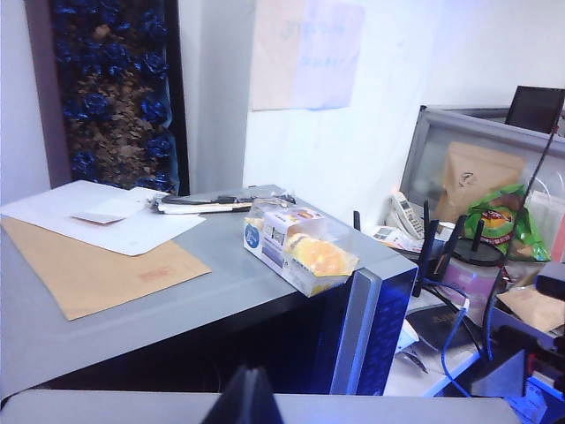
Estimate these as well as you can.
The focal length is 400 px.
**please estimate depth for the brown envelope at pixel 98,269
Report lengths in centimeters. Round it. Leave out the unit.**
41

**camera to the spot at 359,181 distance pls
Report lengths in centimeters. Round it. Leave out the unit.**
109

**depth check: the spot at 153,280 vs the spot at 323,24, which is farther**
spot at 323,24

